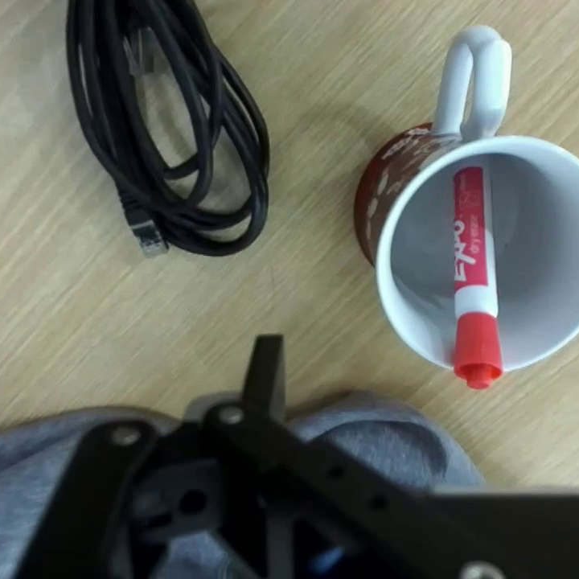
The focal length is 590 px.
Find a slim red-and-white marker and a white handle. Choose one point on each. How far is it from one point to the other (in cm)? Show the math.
Slim red-and-white marker: pixel (477, 344), depth ≈ 21.2 cm
White handle: pixel (481, 51), depth ≈ 20.3 cm
Gap in the image plane ≈ 10.2 cm
Depth gap = 21.2 - 20.3 = 0.9 cm
Total distance = √(gap in the image plane² + depth gap²) = √(10.2² + 0.9²) = 10.2 cm
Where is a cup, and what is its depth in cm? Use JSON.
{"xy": [556, 238], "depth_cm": 26.1}
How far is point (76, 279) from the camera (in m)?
0.301
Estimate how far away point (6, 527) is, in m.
0.273
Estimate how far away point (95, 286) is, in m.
0.303
